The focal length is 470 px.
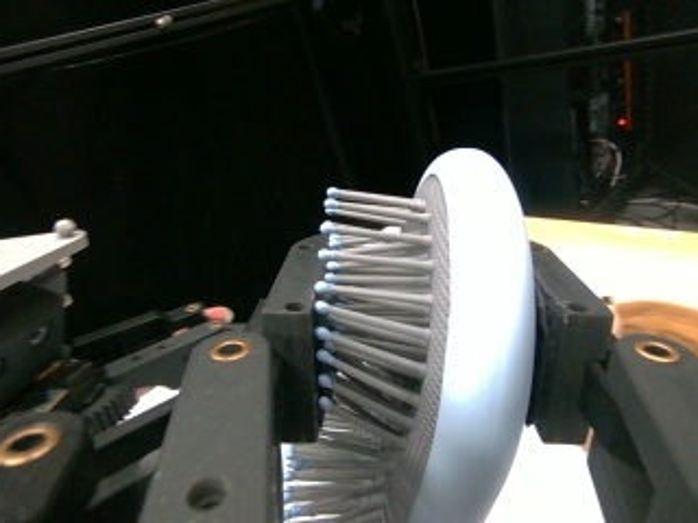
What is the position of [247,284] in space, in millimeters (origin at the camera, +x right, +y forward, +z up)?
(-276, 1320, -63)

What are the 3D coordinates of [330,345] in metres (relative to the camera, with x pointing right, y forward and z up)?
(-0.003, 0.087, -0.015)

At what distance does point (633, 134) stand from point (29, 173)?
6.288 ft

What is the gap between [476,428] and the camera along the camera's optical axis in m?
0.073

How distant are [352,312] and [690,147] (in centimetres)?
185.2

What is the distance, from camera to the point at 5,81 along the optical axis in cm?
92.4

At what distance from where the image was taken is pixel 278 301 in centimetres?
8.5

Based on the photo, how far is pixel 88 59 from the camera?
0.962 meters

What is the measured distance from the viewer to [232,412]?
0.201ft

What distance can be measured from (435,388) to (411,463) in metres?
0.015

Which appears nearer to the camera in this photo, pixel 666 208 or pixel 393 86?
pixel 393 86

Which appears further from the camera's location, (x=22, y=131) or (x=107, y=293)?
(x=107, y=293)

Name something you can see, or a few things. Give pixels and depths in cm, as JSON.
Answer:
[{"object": "bristles", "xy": [365, 317], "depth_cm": 8.7}]

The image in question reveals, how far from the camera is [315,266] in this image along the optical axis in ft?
0.325

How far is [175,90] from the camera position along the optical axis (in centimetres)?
110.9

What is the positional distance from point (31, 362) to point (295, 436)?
0.125 meters

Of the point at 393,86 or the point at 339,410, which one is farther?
the point at 393,86

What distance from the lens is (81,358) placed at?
0.195 m
